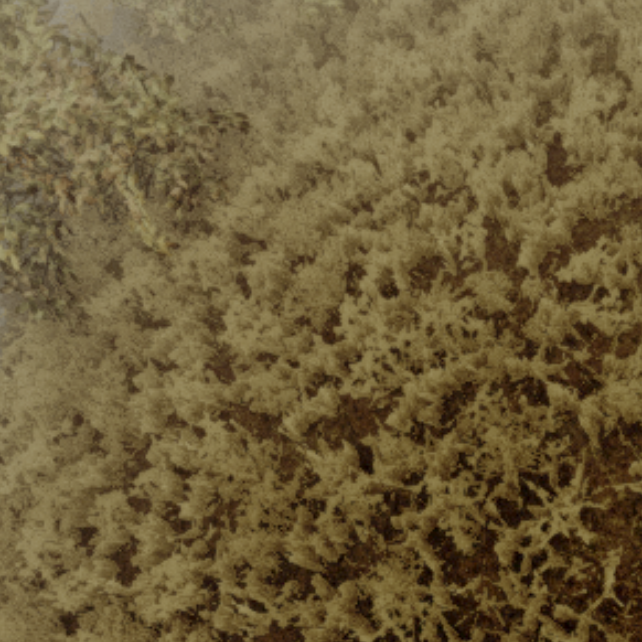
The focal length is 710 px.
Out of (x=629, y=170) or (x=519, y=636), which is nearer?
(x=519, y=636)

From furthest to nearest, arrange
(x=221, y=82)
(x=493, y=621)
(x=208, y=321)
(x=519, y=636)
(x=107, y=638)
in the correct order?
1. (x=221, y=82)
2. (x=208, y=321)
3. (x=107, y=638)
4. (x=493, y=621)
5. (x=519, y=636)

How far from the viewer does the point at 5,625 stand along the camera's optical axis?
6.19 meters

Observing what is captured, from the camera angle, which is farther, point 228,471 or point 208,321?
point 208,321

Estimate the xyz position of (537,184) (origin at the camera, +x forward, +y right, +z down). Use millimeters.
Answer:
(6181, 1953, -1219)

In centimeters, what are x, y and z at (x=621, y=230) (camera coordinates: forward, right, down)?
(577, 255, -76)

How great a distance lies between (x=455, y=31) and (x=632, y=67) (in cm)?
175

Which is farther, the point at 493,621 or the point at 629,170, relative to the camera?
the point at 629,170

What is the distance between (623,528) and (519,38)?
4.48 meters

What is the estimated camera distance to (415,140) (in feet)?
22.8

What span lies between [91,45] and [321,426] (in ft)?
15.0

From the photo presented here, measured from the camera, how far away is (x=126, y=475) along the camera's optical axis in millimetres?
7292

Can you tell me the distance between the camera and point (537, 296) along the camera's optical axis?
5.88m

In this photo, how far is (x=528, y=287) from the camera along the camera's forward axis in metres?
5.78

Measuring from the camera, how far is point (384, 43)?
7.92 metres

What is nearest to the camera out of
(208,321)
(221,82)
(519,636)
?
(519,636)

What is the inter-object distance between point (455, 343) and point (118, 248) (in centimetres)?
461

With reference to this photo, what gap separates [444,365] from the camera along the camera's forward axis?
605cm

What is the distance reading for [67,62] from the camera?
6.91 meters

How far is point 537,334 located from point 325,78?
419cm

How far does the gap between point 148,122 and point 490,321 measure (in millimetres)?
3697

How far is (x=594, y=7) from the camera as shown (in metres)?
6.62

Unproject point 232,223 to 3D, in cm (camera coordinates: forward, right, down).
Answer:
(737, -87, -99)
